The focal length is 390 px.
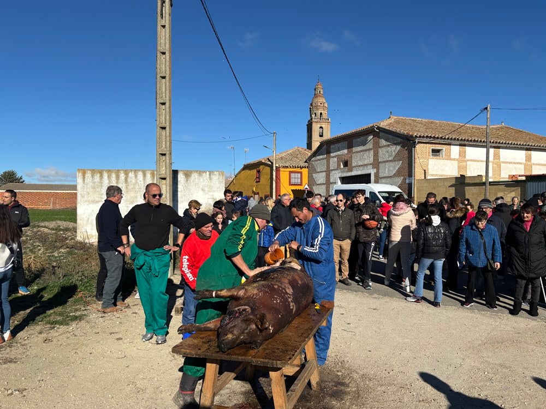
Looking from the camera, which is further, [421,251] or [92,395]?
[421,251]

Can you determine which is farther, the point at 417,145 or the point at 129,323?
the point at 417,145

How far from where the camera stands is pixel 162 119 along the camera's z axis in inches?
332

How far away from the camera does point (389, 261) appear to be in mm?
8039

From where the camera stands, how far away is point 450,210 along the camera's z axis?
8.38 metres

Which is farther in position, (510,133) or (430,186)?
(510,133)

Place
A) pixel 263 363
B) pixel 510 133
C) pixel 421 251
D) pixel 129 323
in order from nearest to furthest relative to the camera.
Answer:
pixel 263 363, pixel 129 323, pixel 421 251, pixel 510 133

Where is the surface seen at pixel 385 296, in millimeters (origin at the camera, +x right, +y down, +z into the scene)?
(2132, 1759, 7414)

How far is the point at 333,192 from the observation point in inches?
780

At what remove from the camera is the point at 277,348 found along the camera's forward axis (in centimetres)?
283

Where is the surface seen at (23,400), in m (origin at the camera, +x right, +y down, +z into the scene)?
(-2.34, 1.84, 3.66)

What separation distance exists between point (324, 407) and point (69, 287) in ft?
19.9

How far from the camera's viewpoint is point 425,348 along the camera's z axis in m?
4.88

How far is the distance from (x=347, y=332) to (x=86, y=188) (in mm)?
9575

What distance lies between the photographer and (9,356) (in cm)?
461

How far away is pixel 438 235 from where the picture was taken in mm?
6746

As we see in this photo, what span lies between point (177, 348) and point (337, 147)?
30876 mm

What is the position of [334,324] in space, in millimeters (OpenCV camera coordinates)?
(928, 1794, 5840)

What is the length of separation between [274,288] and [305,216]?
1.27 m

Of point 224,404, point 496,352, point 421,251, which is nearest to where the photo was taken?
point 224,404

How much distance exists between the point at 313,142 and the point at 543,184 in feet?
171

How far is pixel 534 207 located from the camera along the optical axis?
261 inches

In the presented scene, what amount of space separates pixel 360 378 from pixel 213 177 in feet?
29.9
